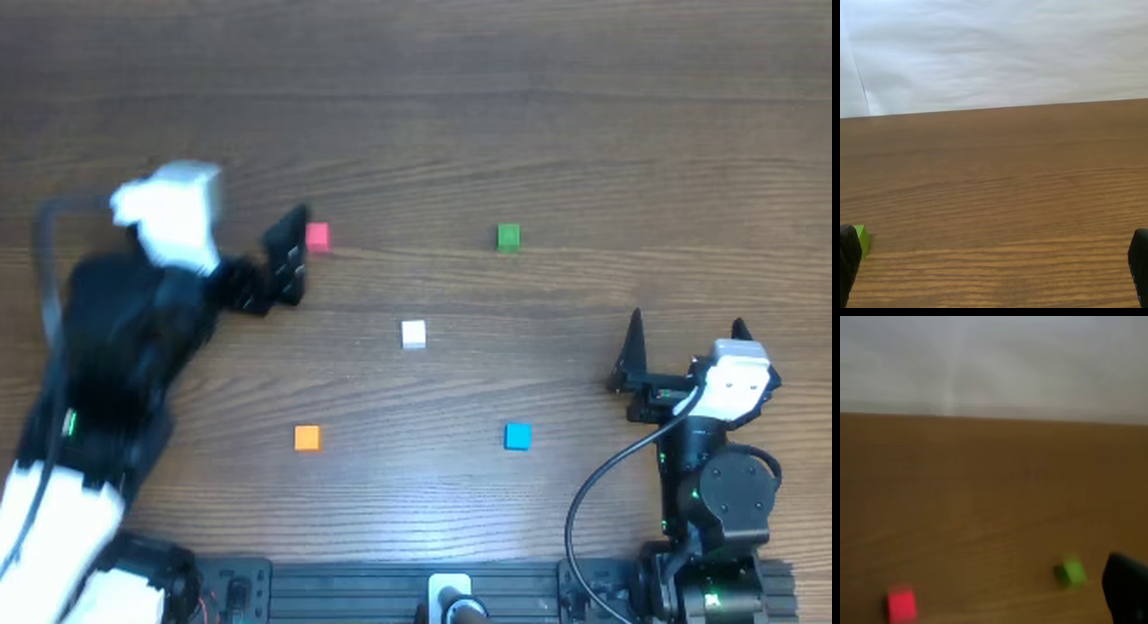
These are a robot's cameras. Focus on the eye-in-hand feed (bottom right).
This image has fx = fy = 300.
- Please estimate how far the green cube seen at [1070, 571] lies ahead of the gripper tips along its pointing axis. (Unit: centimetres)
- Along the tool axis, the green cube seen at [1070, 571] sits beyond the tool tip by 21.5 centimetres.
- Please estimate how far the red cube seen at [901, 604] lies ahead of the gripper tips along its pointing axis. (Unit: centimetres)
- Along the tool axis, the red cube seen at [901, 604] sits beyond the tool tip by 13.6 centimetres.
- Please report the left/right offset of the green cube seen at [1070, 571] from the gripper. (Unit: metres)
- The left-right offset of the green cube seen at [1070, 571] with respect to the end effector is 0.141 metres right.
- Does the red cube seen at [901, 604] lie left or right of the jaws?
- The red cube seen at [901, 604] is positioned to the gripper's left.
